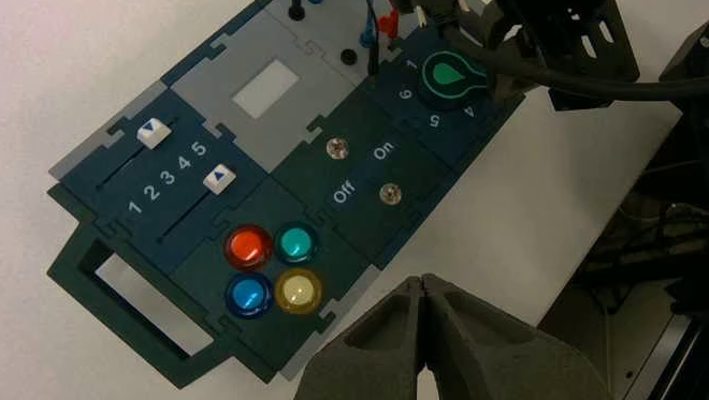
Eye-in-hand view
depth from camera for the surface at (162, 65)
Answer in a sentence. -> The camera sees the surface at (162, 65) at a depth of 45.2cm.
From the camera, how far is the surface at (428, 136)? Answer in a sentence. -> The depth of the surface at (428, 136) is 37.2cm.
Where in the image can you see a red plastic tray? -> I can't answer that: there isn't a red plastic tray in the photo.
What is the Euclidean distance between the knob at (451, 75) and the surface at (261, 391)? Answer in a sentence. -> The Euclidean distance from the knob at (451, 75) to the surface at (261, 391) measures 30.3cm.
